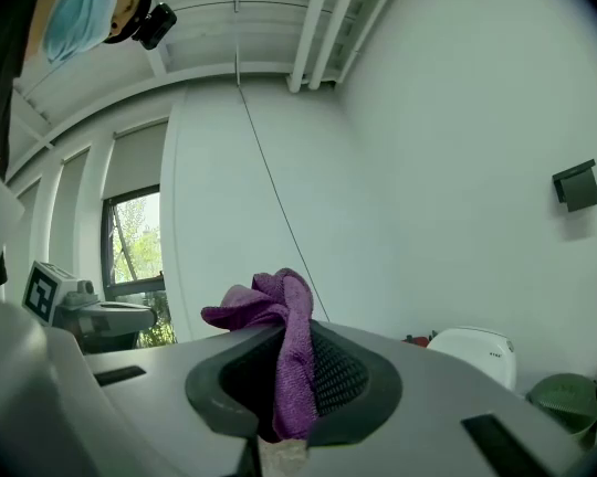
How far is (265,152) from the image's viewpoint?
1.064m

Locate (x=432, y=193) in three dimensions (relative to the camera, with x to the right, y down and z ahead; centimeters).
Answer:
(76.4, -25.5, 78.7)

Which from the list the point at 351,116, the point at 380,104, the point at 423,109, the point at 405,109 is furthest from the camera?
the point at 351,116

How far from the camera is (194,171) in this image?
0.940m

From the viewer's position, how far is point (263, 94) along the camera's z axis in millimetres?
1167

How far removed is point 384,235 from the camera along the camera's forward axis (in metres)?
1.151

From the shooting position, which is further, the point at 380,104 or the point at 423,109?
the point at 380,104

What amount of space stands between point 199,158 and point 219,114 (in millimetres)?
440

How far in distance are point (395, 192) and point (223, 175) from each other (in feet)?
3.805

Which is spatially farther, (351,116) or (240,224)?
(351,116)

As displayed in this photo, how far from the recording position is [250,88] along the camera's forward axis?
115.3 cm

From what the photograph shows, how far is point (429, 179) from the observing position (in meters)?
0.786

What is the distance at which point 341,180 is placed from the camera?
1.152 meters

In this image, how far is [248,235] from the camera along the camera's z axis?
0.945 meters

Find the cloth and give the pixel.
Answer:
(296, 341)

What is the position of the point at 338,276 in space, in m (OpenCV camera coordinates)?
(0.253, 0.239, 1.017)

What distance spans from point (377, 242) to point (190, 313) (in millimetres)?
1277

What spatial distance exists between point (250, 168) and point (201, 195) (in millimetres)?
356
